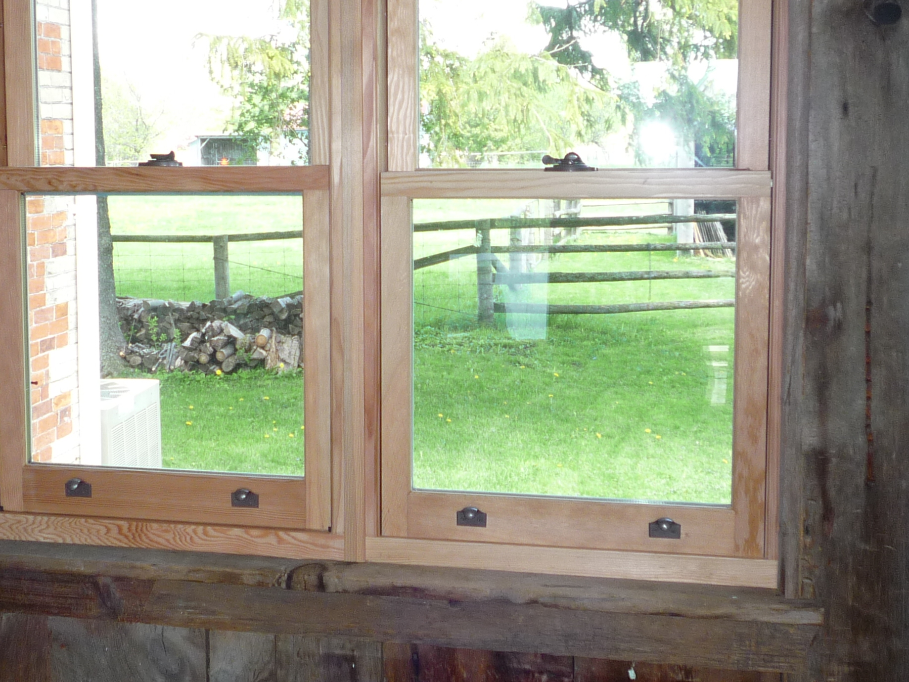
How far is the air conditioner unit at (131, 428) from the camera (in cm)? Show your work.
Edges: (131, 378), (131, 466)
True span ≈ 17.9 cm
Span in the image = 466 - 378 = 88 px
Focal length ≈ 1180 px
Depth = focal length · true span / span in the image = 1180 · 17.9 / 88 = 240.0 cm
